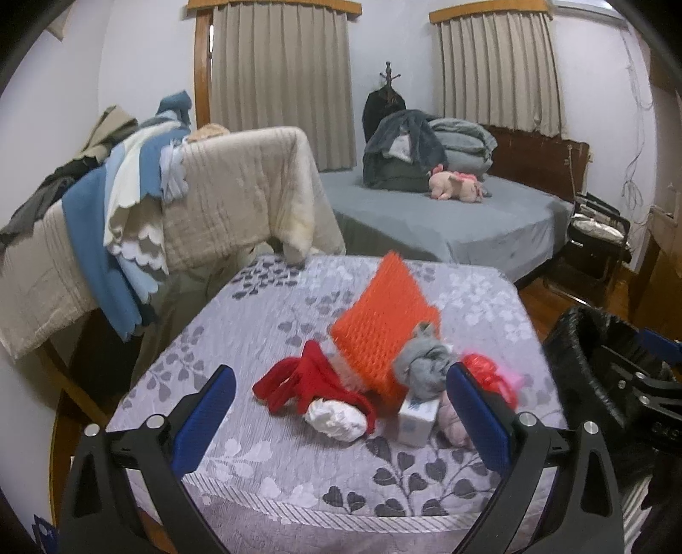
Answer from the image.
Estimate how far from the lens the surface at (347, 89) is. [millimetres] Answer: 2205 mm
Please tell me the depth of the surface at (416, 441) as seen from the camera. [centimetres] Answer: 21.3 cm
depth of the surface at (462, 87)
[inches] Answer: 77.3 in
